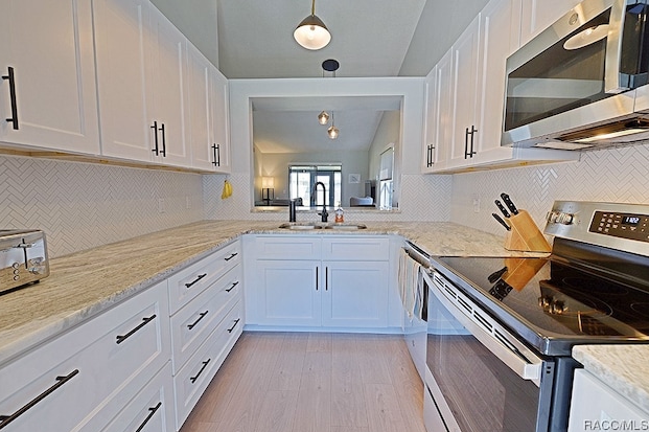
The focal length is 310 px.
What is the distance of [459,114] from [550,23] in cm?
86

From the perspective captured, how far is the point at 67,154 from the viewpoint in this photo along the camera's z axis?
4.38 feet

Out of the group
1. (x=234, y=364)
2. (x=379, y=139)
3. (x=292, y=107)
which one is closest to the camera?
(x=234, y=364)

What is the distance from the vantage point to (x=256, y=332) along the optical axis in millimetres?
2630

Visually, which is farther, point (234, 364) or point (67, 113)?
point (234, 364)

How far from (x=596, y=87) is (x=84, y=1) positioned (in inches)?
73.4

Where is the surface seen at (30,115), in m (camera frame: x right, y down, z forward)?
(-0.97, -0.33, 1.02)

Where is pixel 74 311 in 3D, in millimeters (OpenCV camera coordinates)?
(-677, 257, 834)

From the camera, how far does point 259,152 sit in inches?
382

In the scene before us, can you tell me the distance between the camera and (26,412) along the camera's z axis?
2.35 ft

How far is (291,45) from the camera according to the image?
3940 millimetres

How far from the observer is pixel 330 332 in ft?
8.63

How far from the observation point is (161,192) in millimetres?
2372

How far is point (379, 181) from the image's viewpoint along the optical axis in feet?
23.8

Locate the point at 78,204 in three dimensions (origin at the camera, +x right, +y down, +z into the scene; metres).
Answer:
(-1.28, -0.06, 1.60)

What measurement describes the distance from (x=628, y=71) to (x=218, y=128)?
265 centimetres

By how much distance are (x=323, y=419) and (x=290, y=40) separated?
13.2ft

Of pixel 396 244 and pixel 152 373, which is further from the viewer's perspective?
pixel 396 244

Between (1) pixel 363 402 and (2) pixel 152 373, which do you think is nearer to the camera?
(2) pixel 152 373

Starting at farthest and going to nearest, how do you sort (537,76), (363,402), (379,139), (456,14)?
1. (379,139)
2. (456,14)
3. (363,402)
4. (537,76)

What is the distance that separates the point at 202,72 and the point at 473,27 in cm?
196

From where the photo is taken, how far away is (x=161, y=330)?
1292 mm

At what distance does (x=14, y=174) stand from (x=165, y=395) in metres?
1.14
